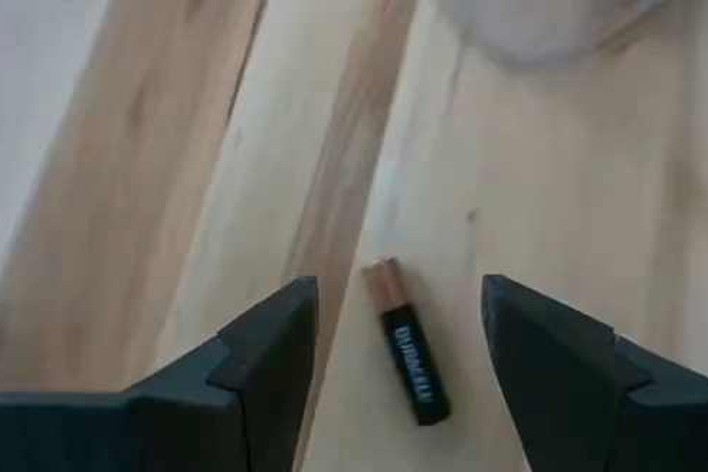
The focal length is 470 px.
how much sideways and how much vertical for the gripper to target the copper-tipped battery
Right 0.1 inches; down 0.7 inches
